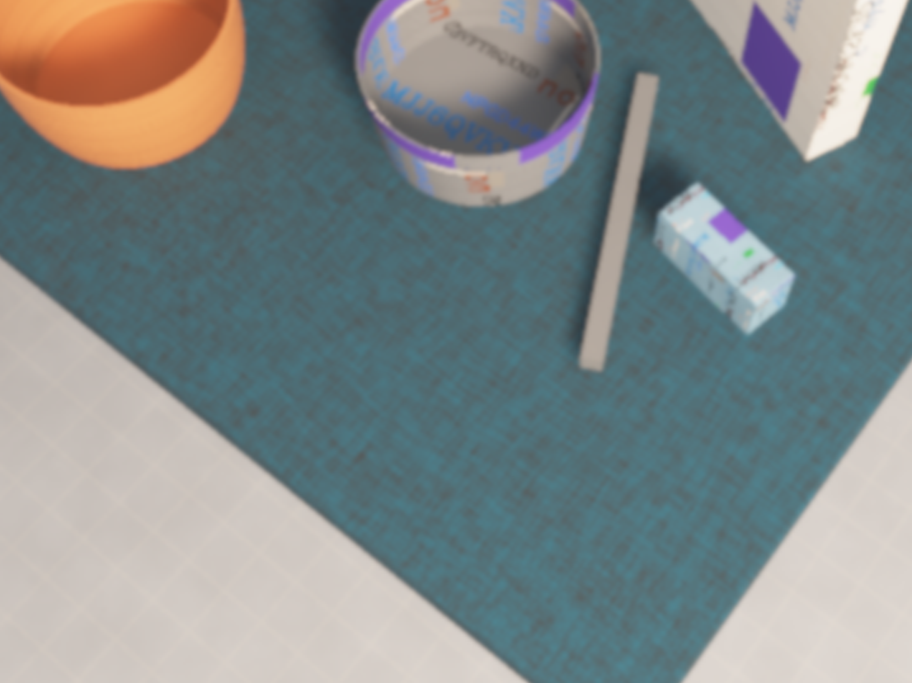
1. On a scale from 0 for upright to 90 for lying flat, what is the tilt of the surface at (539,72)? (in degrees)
90
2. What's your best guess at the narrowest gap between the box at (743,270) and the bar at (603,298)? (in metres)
0.016
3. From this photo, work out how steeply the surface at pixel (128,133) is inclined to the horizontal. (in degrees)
86
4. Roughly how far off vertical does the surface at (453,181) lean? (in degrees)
6
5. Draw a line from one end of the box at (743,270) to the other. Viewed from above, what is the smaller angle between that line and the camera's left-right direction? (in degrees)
51
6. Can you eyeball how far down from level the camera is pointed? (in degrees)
65
